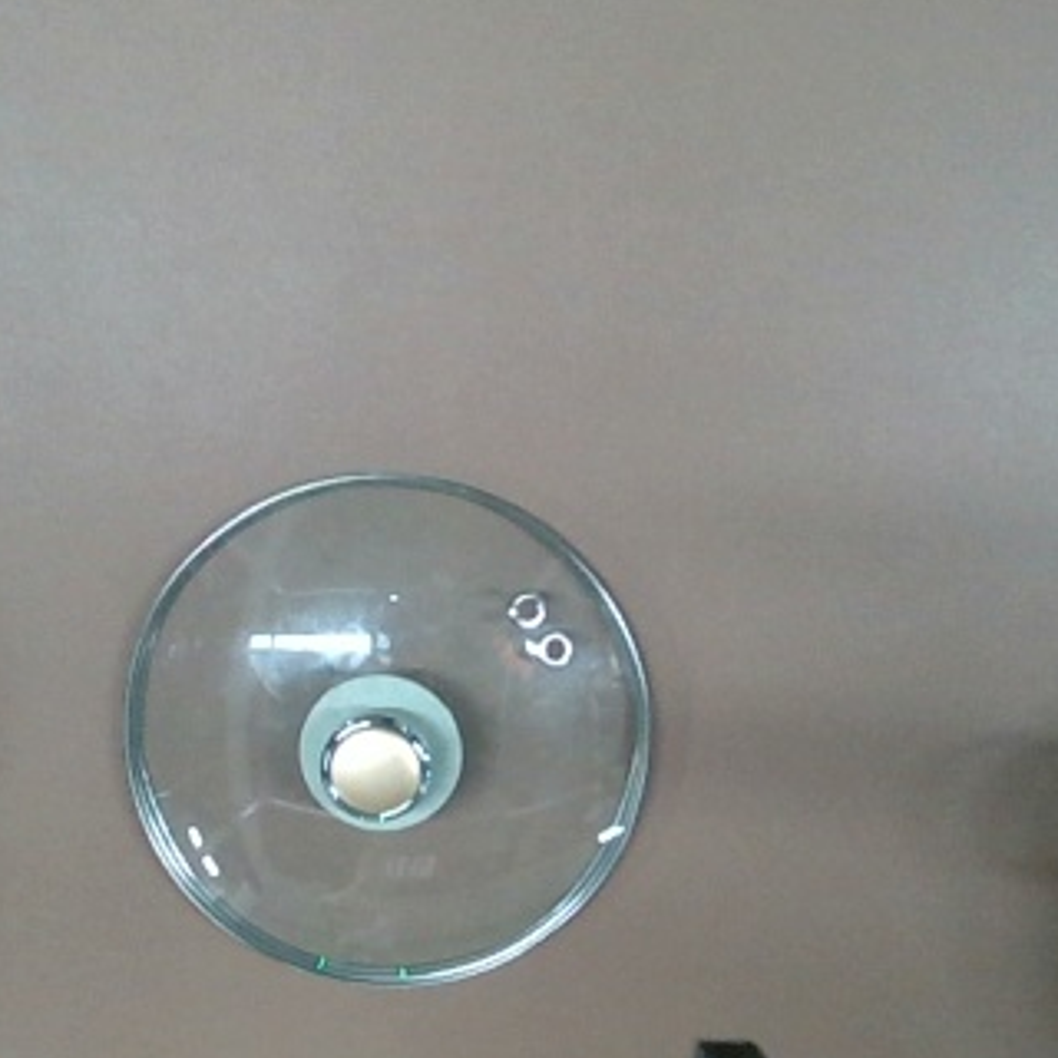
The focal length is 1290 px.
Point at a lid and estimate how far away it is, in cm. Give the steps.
Position in the image: (391, 702)
Endpoints: (130, 730), (649, 730)
Size in the image = 649 - 130 = 519 px
Real size ≈ 23.8 cm
Depth = focal length * real size / size in the image = 1290 * 23.8 / 519 = 59.2 cm
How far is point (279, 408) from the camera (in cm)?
56.8
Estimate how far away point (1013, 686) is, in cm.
57.0
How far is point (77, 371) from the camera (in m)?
0.570
